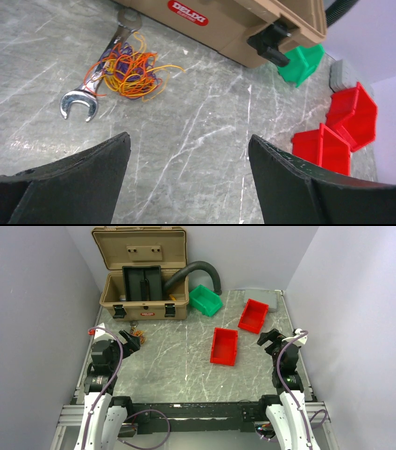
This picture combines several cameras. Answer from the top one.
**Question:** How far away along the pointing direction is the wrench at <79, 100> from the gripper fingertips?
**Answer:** 4.6 inches from the fingertips.

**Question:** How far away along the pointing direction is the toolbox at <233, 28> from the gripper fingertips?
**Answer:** 10.8 inches from the fingertips.

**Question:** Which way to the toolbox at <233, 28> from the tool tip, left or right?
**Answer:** That's right.

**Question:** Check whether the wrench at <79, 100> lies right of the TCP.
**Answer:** No

